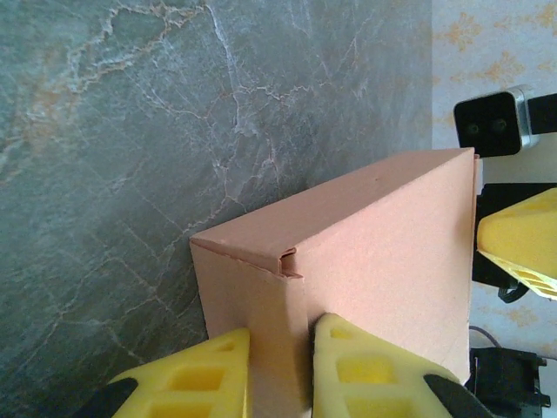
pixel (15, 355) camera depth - 6.6 cm
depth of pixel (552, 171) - 20.6 cm
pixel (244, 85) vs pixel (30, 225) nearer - pixel (30, 225)
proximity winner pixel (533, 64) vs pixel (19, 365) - pixel (19, 365)
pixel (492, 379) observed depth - 42.2 cm
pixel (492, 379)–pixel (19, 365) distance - 51.2 cm
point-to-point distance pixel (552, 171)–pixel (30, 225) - 25.9 cm
